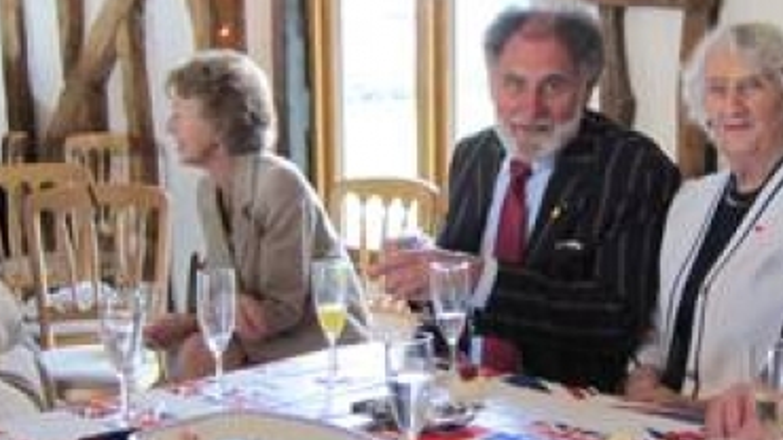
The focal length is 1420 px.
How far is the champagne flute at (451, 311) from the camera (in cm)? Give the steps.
Endpoints: (454, 253), (454, 371)
Real span ≈ 19.0 cm
Span in pixels = 371 − 253 = 118 px
Distance = focal length × real span / span in pixels = 1420 × 19.0 / 118 = 228.6 cm
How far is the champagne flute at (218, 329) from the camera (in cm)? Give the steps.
Endpoints: (220, 267), (220, 392)
Real span ≈ 20.4 cm
Span in pixels = 392 − 267 = 125 px
Distance = focal length × real span / span in pixels = 1420 × 20.4 / 125 = 231.7 cm
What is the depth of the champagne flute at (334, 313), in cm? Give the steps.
Endpoints: (330, 255), (330, 386)
Real span ≈ 21.8 cm
Span in pixels = 386 − 255 = 131 px
Distance = focal length × real span / span in pixels = 1420 × 21.8 / 131 = 236.3 cm
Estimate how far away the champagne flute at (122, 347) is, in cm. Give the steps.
Endpoints: (127, 286), (123, 424)
Real span ≈ 21.3 cm
Span in pixels = √((127 − 123)² + (424 − 286)²) = 138 px
Distance = focal length × real span / span in pixels = 1420 × 21.3 / 138 = 219.2 cm
